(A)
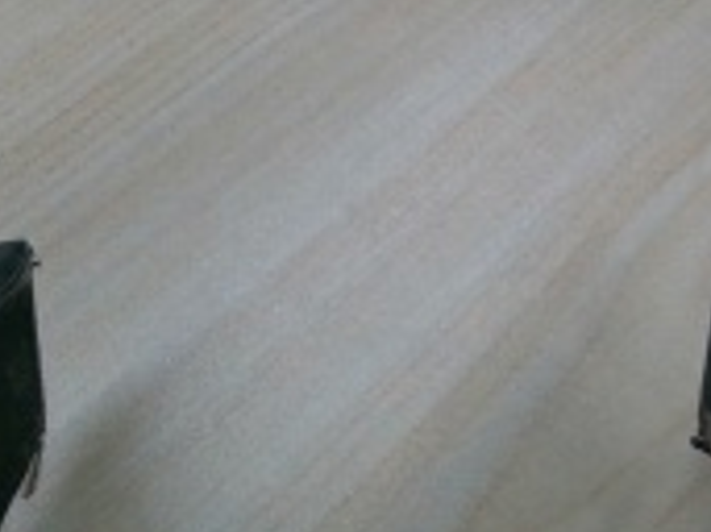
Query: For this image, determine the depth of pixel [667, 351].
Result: Measured from the camera, pixel [667, 351] is 4.9 inches away.
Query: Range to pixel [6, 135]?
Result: Relative to the camera, pixel [6, 135] sits at a depth of 5.2 inches.
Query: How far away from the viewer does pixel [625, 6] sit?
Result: From the lens, pixel [625, 6] is about 5.9 inches away.
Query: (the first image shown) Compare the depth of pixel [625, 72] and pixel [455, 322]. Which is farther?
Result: Between pixel [625, 72] and pixel [455, 322], the more distant from the lens is pixel [625, 72].
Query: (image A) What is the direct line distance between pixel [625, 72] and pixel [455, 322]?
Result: Pixel [625, 72] and pixel [455, 322] sit about 2.1 inches from each other.
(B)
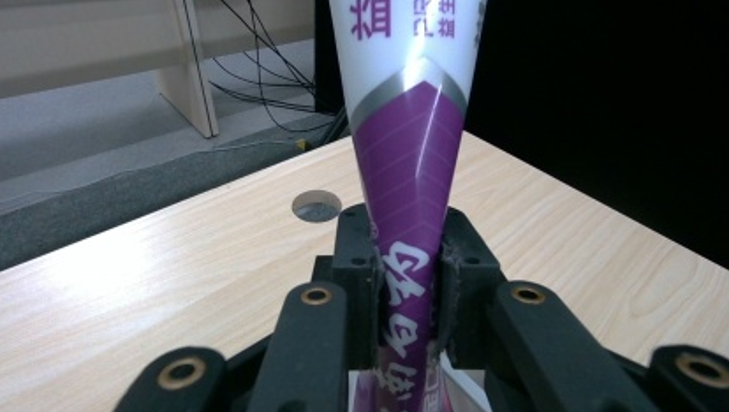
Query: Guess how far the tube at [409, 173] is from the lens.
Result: The camera's distance to the tube at [409, 173] comes out to 3.1 inches.
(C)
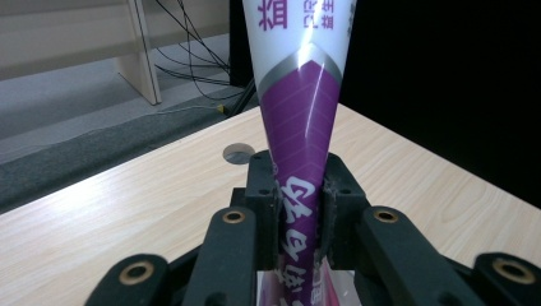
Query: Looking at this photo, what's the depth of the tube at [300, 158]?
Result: The distance between the lens and the tube at [300, 158] is 3.1 inches.
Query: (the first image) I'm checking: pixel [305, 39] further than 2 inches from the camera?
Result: yep
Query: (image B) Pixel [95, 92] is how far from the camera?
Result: The range from the camera to pixel [95, 92] is 76.2 inches.
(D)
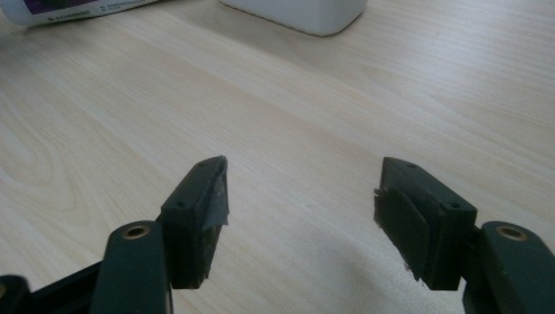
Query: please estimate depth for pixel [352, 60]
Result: Along the camera's viewing axis, pixel [352, 60] is 8.4 inches out.
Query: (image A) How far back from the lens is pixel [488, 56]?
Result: The distance from the camera to pixel [488, 56] is 5.6 inches.
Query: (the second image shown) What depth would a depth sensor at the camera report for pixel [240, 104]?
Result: The camera's distance to pixel [240, 104] comes out to 76.5 inches.
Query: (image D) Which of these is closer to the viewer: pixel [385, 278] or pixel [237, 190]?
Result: Looking at pixel [385, 278] and pixel [237, 190], the camera sits closer to pixel [385, 278].
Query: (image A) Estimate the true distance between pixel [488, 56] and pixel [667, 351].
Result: The distance from pixel [488, 56] to pixel [667, 351] is 2.1 inches.
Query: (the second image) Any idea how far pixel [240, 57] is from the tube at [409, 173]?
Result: A straight line from pixel [240, 57] to the tube at [409, 173] would be 91.1 inches long.
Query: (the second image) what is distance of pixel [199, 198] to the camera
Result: The image puts pixel [199, 198] at a depth of 15.1 inches.
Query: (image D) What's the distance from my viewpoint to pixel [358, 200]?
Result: In camera coordinates, pixel [358, 200] has a depth of 5.9 inches.
